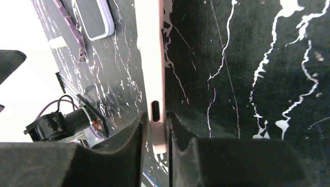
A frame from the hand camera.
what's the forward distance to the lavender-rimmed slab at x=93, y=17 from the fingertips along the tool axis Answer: 13.5 centimetres
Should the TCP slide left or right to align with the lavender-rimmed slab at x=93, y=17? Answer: left
